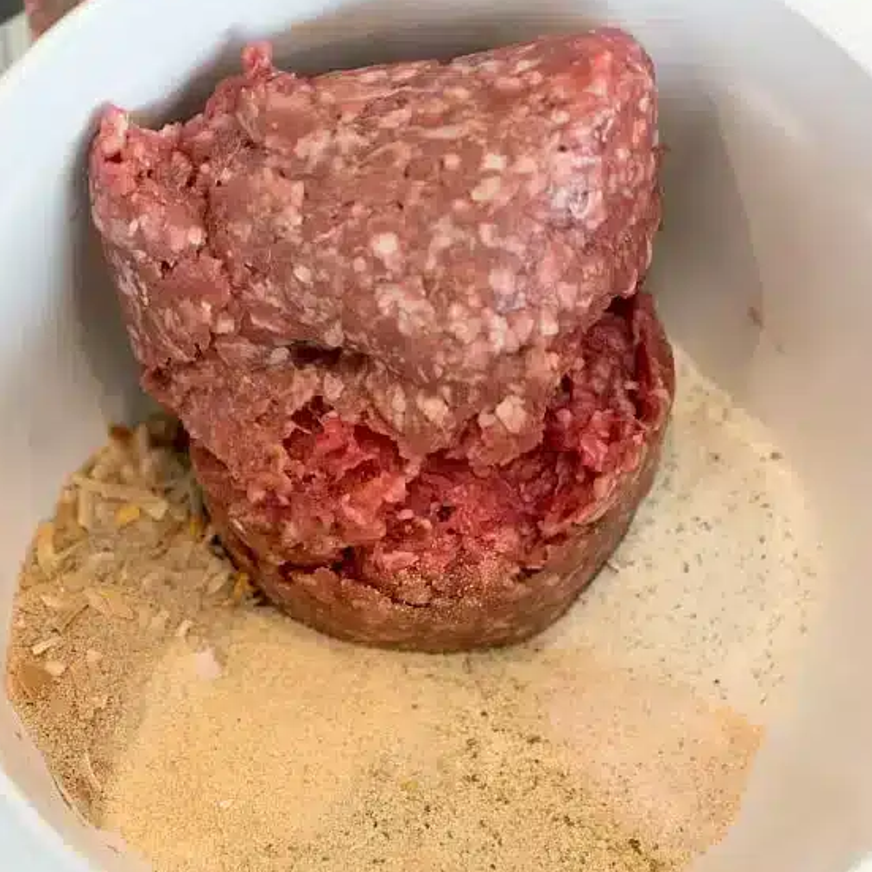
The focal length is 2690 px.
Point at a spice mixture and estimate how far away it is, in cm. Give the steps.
Pixel: (413, 741)
Endpoints: (35, 735), (766, 701)
Apparent span = √((766 - 35)² + (735 - 701)²) = 732 px
Physical span ≈ 14.6 cm
Distance from the camera = focal length · physical span / apparent span = 2690 · 14.6 / 732 = 53.7 cm
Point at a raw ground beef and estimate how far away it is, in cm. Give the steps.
Pixel: (404, 323)
Endpoints: (339, 73), (488, 641)
Apparent span = √((488 - 339)² + (641 - 73)²) = 587 px
Physical span ≈ 11.5 cm
Distance from the camera = focal length · physical span / apparent span = 2690 · 11.5 / 587 = 52.7 cm
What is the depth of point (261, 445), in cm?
53.4
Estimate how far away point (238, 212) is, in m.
0.52
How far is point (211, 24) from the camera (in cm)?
53.6
